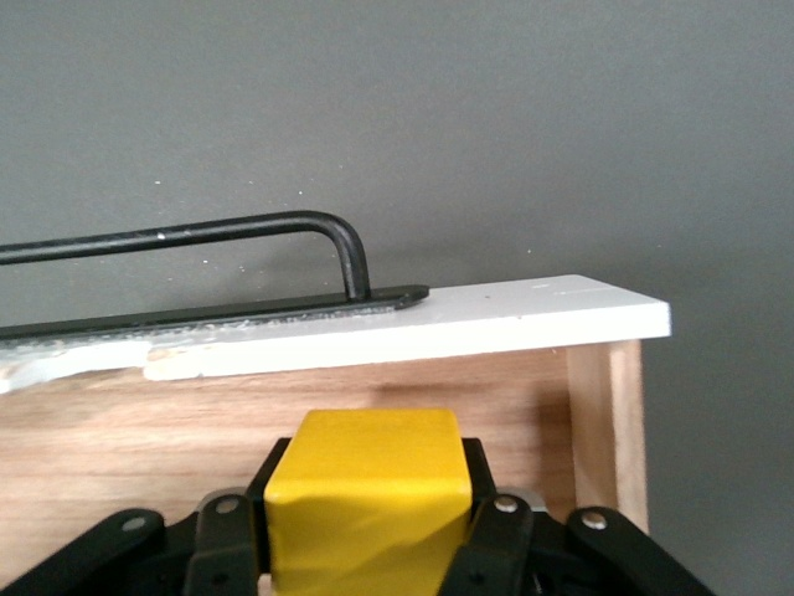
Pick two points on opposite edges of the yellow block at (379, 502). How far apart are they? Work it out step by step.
Physical size: about 4.8 cm
Endpoints: (266, 502), (470, 502)
Apparent size = 470 - 266 = 204 px
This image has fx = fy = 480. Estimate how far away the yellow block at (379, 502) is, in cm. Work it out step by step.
Distance from the camera = focal length * physical size / apparent size = 480 * 4.8 / 204 = 11.3 cm
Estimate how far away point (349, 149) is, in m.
0.293
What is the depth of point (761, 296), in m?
0.300
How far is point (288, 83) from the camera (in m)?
0.288
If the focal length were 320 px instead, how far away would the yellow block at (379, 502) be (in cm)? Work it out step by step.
Distance from the camera = focal length * physical size / apparent size = 320 * 4.8 / 204 = 7.5 cm
